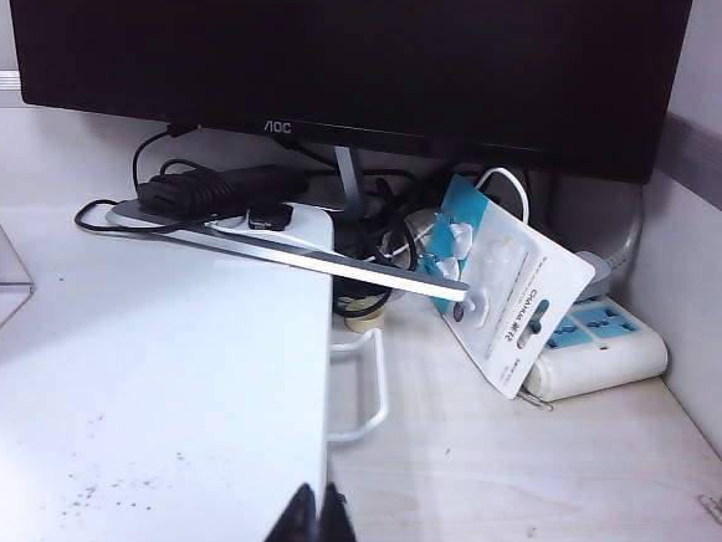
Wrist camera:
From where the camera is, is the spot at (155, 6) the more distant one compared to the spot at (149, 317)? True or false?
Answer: True
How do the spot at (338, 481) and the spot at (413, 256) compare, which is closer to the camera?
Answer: The spot at (338, 481)
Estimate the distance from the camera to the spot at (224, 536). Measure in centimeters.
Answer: 22.4cm
